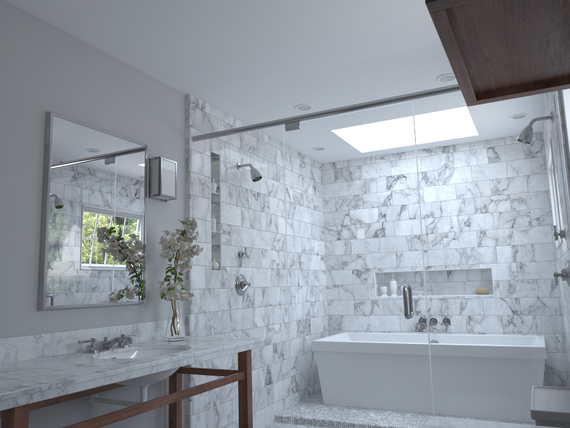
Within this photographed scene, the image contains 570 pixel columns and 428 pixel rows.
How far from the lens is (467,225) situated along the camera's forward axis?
680 centimetres

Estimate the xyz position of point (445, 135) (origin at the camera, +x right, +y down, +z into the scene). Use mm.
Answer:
(2433, -1198, 7505)

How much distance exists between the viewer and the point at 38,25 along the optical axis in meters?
2.49

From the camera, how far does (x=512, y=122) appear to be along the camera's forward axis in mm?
7128

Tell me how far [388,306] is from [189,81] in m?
4.38

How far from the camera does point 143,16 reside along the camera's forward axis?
8.23 feet

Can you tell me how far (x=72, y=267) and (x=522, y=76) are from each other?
2.18 metres

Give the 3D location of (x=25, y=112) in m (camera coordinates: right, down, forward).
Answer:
(-1.25, -0.49, 2.38)

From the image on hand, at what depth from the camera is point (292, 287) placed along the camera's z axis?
6591 millimetres

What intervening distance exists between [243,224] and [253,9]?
4467 mm

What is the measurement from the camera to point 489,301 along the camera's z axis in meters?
6.23

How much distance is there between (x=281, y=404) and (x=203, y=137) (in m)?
3.72

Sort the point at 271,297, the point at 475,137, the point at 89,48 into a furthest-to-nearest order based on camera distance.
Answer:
the point at 475,137 > the point at 271,297 > the point at 89,48

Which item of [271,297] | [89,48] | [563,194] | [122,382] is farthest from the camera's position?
[271,297]

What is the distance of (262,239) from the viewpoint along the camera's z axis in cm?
672

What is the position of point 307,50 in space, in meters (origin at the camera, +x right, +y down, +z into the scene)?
(0.13, -0.96, 2.91)

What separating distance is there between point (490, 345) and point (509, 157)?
3121 mm

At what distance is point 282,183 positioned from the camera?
24.6 feet

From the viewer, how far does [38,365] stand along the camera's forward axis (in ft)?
6.83

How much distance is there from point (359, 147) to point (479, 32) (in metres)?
6.83

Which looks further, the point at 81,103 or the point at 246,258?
the point at 246,258

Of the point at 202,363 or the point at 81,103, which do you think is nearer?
the point at 81,103

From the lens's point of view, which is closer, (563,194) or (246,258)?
(563,194)
